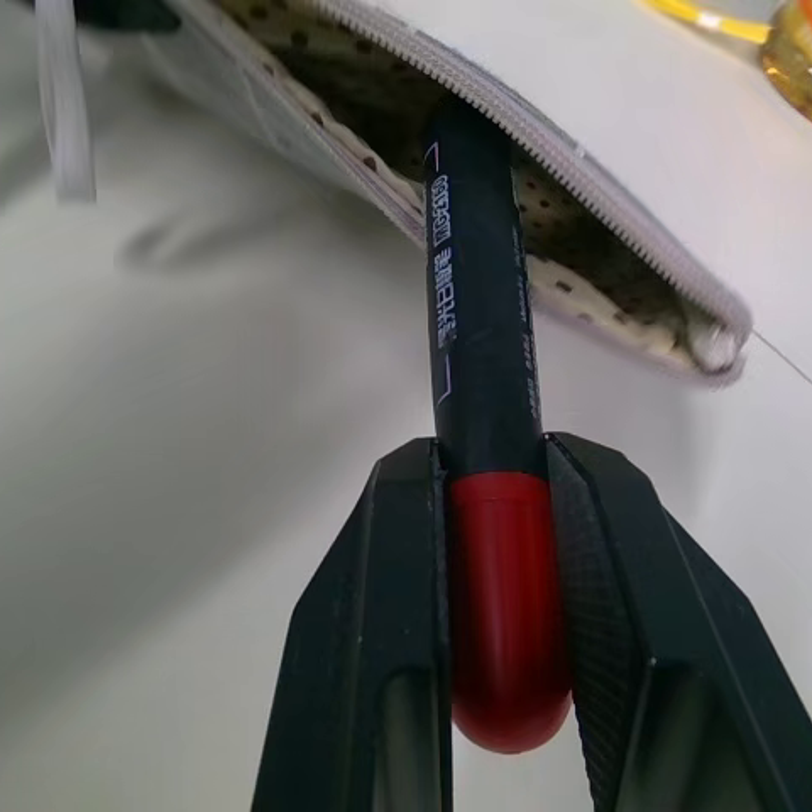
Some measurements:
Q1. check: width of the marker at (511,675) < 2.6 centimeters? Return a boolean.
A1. True

